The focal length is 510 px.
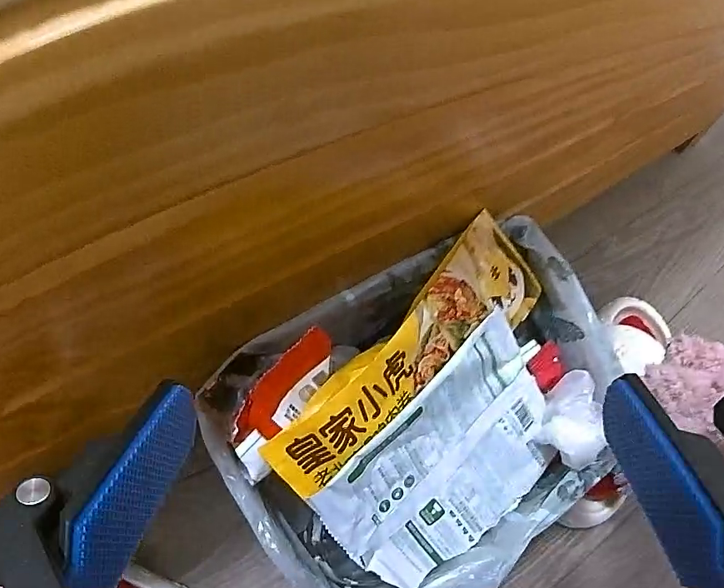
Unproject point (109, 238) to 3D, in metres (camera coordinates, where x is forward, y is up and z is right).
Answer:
(0.141, 0.015, -0.076)

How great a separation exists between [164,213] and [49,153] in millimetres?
48

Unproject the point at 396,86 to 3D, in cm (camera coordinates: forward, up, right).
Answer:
(15.6, 6.7, 1.1)

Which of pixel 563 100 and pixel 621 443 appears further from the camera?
pixel 563 100

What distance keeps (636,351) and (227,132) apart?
0.528 m

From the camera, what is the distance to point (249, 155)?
147 mm

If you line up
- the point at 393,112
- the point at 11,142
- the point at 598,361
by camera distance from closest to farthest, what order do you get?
the point at 11,142 → the point at 393,112 → the point at 598,361

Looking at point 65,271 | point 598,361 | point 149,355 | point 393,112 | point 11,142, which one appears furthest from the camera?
point 598,361

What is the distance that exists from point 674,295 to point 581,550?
37.5 cm

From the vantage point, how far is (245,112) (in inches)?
5.13

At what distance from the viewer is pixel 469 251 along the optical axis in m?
0.319

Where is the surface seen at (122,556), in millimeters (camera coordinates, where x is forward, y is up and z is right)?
(76, -48, -43)

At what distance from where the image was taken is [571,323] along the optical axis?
1.158 ft

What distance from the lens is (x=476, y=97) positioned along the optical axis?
191mm

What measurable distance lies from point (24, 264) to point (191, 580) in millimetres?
400

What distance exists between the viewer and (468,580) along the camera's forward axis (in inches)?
12.07

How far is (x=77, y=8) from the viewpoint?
0.082 m

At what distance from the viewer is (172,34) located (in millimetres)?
97

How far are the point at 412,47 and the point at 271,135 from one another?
0.051 m

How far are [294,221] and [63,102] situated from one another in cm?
11.3

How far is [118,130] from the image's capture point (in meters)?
0.109

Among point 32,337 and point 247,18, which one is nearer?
point 247,18

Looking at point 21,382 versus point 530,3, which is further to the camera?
point 21,382
